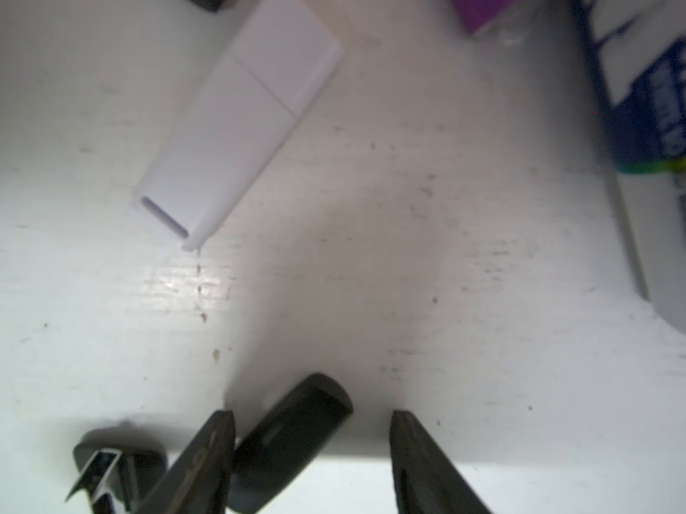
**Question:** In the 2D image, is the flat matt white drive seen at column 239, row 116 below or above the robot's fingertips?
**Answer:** Above.

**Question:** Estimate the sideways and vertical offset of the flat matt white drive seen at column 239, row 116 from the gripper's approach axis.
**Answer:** Left: 0.014 meters, up: 0.083 meters.

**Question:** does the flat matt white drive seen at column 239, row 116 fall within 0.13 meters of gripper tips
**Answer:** Yep.

